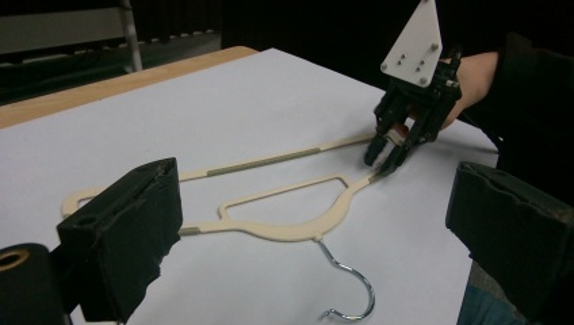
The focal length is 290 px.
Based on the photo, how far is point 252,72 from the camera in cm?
56.7

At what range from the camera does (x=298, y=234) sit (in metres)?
0.286

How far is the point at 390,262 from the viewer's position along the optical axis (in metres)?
0.276

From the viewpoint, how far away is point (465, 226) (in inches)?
3.37

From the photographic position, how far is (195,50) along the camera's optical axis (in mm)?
2291

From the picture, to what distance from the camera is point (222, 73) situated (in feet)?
1.786

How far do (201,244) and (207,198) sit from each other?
0.186 ft

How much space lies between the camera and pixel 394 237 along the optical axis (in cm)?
30.0

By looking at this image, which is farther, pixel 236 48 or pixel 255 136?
pixel 236 48

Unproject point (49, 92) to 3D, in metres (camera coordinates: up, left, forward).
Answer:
(0.376, 1.271, 1.560)

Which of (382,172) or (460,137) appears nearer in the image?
(382,172)

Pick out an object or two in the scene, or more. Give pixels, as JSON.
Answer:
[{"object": "hanger", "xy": [291, 232]}]

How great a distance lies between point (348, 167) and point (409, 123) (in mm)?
172

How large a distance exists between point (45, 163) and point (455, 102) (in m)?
0.452

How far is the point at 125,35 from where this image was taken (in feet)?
5.424

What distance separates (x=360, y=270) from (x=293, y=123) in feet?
0.796

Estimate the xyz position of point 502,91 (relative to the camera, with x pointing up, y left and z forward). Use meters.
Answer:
(0.087, -0.263, 0.355)

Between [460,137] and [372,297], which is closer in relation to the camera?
[372,297]
